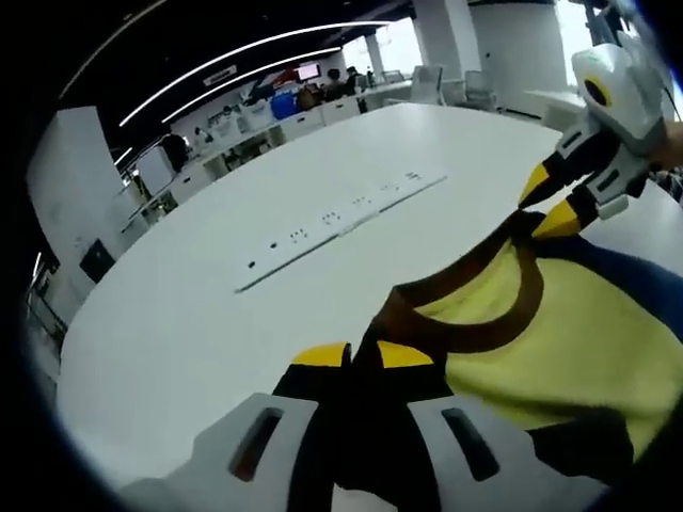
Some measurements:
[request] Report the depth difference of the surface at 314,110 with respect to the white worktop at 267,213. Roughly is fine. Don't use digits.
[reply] One hundred forty-six centimetres
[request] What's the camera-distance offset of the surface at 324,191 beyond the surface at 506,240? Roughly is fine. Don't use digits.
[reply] Sixteen centimetres
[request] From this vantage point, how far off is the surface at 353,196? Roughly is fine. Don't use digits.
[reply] Twenty-nine centimetres
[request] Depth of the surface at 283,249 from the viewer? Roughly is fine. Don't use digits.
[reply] Twenty-four centimetres
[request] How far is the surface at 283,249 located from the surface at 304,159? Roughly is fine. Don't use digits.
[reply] Thirty-one centimetres
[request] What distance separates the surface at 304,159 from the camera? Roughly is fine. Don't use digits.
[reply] Forty-seven centimetres
